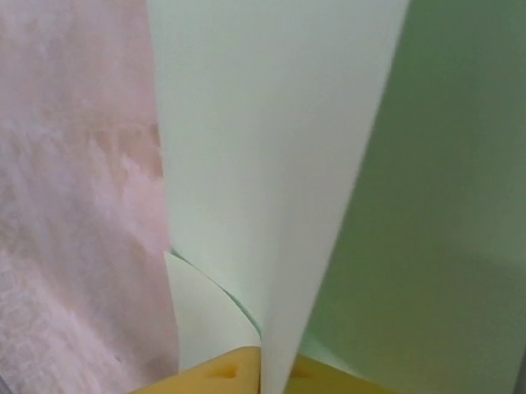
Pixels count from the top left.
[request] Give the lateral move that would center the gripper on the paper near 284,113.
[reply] right: 0.4 cm
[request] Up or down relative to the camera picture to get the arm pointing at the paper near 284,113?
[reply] up
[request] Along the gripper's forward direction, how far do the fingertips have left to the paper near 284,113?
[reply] 2.1 cm
